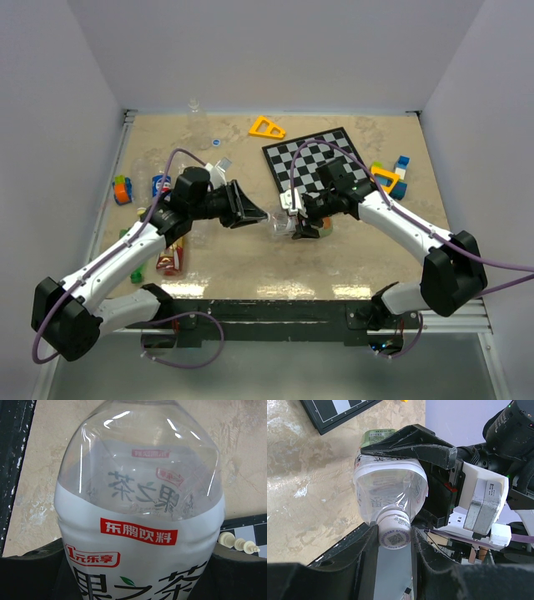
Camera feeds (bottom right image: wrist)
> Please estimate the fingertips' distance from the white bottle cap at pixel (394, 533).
About 13 millimetres.
